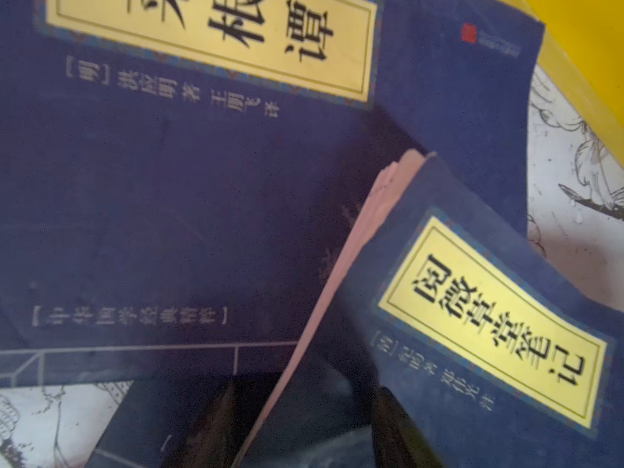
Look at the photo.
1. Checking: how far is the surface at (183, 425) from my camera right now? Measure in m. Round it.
around 0.08 meters
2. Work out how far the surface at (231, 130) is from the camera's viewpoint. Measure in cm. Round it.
around 8 centimeters
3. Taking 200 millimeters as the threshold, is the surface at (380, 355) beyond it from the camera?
nope
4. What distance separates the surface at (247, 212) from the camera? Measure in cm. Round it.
around 9 centimeters
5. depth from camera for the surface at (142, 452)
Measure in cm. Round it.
around 8 centimeters
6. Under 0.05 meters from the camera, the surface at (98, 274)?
nope
